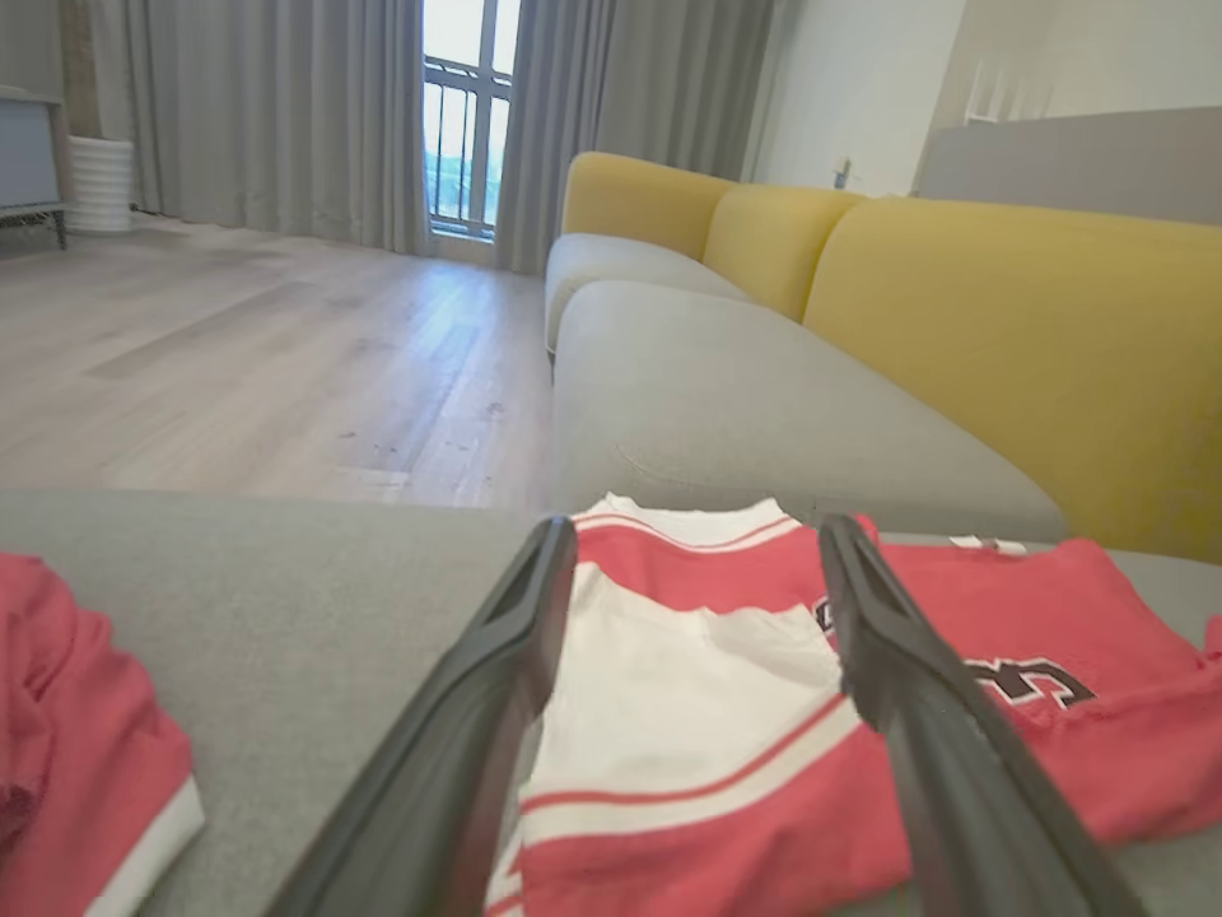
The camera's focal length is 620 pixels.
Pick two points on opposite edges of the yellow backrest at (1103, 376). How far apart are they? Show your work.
True size ≈ 40.3 cm
Opposite edges: (1070, 525), (1138, 219)
Size in the image = sqrt((1138 - 1070)^2 + (525 - 219)^2) = 313 px
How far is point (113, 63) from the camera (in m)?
2.549
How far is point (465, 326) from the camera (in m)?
2.169
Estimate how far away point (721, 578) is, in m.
0.336
